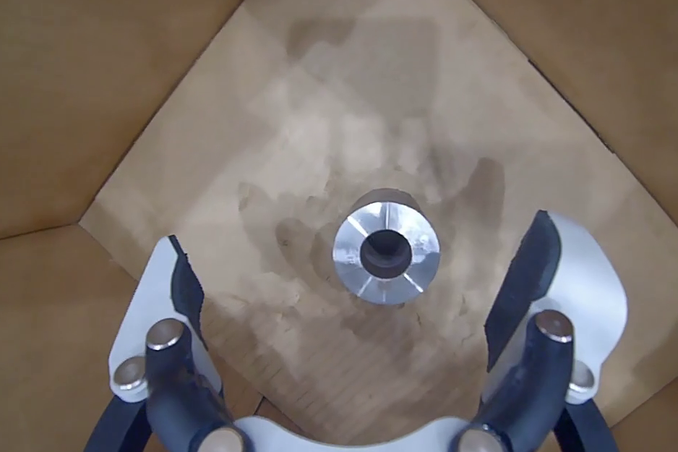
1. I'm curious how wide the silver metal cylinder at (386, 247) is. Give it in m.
Looks like 0.039m.
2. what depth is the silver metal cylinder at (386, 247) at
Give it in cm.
13.8cm or so.
